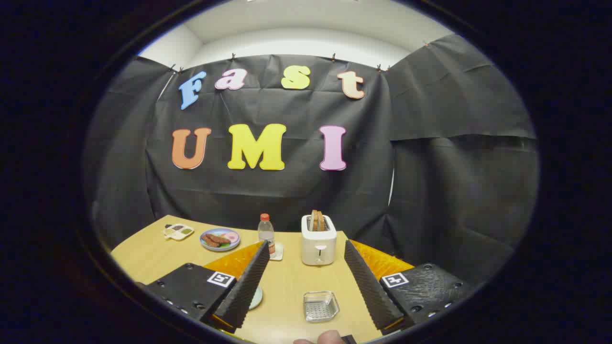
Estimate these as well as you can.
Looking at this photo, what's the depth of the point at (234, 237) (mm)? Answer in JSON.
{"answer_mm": 615}
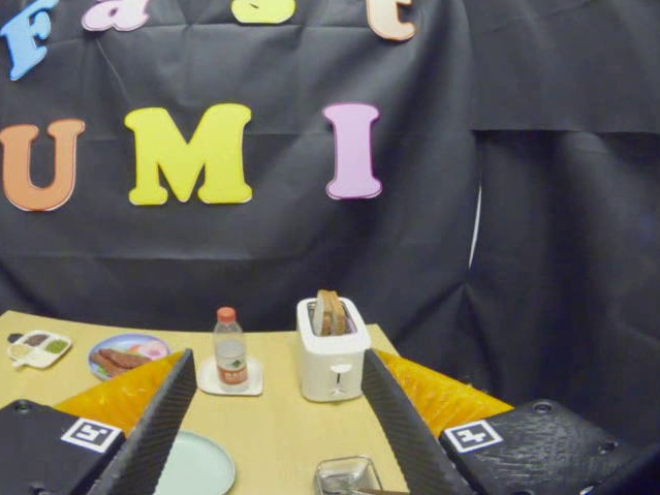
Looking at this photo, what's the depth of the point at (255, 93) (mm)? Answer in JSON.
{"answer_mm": 820}
